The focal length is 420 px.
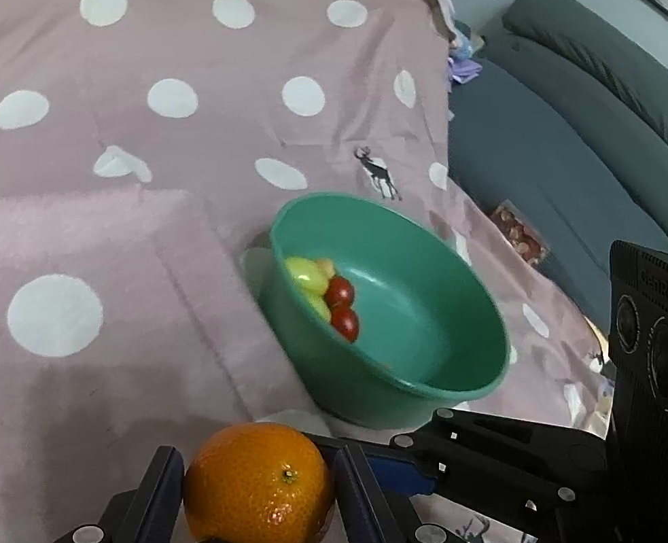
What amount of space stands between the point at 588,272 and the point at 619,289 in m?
0.723

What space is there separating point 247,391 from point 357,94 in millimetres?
544

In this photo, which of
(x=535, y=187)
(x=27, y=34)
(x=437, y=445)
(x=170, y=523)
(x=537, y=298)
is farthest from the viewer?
(x=535, y=187)

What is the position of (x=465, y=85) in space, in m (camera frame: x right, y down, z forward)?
(0.311, -0.429, 0.862)

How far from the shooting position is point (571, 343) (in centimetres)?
67.2

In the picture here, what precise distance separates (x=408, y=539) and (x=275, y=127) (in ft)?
1.897

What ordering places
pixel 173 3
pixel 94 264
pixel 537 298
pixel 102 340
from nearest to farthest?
1. pixel 102 340
2. pixel 94 264
3. pixel 173 3
4. pixel 537 298

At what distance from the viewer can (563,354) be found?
0.631 meters

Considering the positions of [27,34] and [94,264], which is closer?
[94,264]

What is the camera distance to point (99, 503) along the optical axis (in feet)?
0.543

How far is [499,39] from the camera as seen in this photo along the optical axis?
3.231 feet

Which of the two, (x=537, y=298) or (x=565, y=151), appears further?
(x=565, y=151)

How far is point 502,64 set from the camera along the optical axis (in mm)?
931

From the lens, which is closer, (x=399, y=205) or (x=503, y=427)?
(x=503, y=427)

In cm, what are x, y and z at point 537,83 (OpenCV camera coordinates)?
(51.6, -48.0, 87.8)

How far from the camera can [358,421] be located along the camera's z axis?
26.6cm

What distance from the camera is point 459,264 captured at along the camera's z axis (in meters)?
0.382

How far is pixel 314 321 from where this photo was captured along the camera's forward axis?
231 mm

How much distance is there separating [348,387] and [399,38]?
0.641 meters

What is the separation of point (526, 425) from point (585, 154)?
0.902m

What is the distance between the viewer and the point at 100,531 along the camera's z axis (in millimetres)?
62

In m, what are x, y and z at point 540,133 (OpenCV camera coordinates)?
(0.464, -0.319, 0.818)

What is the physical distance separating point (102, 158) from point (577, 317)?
2.520 ft
